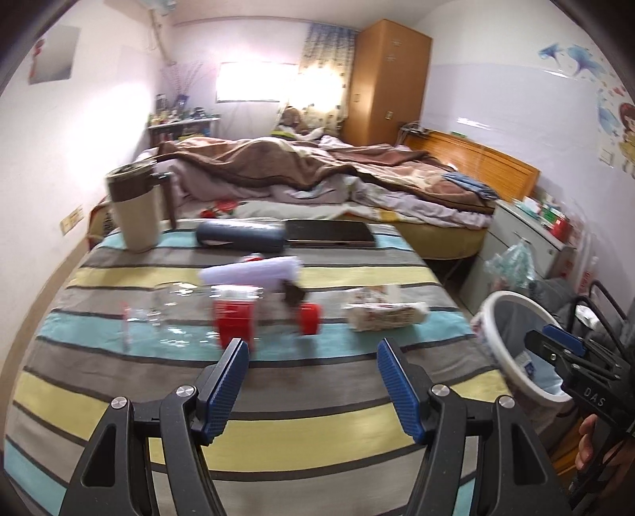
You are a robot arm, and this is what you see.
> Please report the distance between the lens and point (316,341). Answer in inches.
9.4
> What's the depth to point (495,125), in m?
1.100
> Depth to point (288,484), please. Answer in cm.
12.6
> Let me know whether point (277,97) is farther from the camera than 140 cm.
Yes.
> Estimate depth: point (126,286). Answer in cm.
25.2
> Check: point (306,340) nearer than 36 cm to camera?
Yes.
